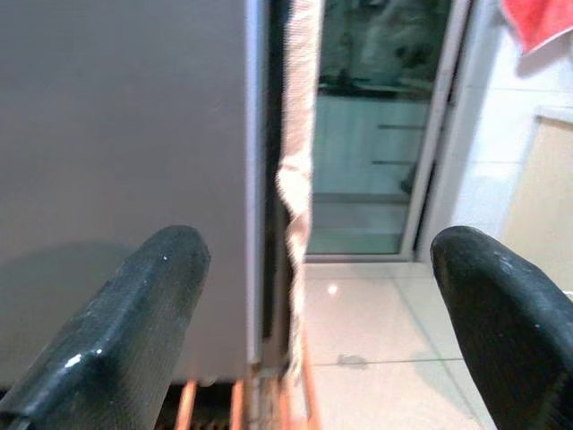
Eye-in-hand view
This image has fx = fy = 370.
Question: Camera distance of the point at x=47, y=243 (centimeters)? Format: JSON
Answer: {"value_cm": 25}

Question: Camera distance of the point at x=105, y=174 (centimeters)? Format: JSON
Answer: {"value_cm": 23}

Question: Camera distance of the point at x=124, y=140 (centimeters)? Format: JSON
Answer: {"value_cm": 22}

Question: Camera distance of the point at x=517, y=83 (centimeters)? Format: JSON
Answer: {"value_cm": 117}

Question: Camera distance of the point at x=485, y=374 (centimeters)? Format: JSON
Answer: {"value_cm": 7}

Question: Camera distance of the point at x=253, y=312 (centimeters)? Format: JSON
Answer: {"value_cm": 29}

